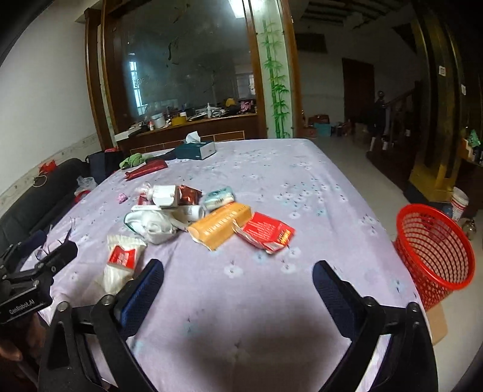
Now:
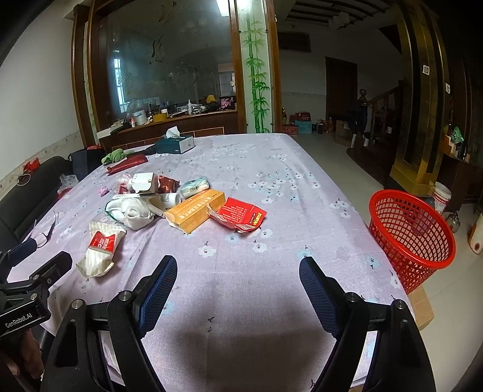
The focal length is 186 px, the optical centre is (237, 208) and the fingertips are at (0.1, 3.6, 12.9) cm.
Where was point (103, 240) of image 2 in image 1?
[123, 255]
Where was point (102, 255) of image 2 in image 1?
[122, 272]
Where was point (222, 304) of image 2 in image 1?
[249, 329]
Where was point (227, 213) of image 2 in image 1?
[254, 230]
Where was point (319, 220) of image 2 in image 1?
[348, 239]
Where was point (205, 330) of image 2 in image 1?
[232, 356]
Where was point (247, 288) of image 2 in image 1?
[276, 312]
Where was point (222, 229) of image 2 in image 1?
[248, 247]
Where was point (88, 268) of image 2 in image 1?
[107, 285]
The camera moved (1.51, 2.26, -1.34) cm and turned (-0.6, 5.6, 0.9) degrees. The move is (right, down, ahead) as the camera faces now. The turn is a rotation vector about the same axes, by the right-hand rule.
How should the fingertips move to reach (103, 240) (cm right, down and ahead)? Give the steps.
Same point in image 1: (123, 255)
Lens distortion: too large to triangulate
Estimated depth ≈ 23.5 cm
Right of the camera ≈ -21.2 cm
Down from the camera ≈ 5.2 cm
From the fingertips = (right, down, depth) − fingertips = (-21.2, 5.2, 23.5) − (0.1, 3.6, 12.9) = (-21.3, 1.6, 10.6) cm
Is that point where the fingertips would close? no
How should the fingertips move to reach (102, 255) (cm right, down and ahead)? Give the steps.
Same point in image 1: (122, 272)
Lens distortion: too large to triangulate
Estimated depth ≈ 20.7 cm
Right of the camera ≈ -19.2 cm
Down from the camera ≈ 6.7 cm
From the fingertips = (right, down, depth) − fingertips = (-19.2, 6.7, 20.7) − (0.1, 3.6, 12.9) = (-19.3, 3.1, 7.8) cm
Is that point where the fingertips would close? no
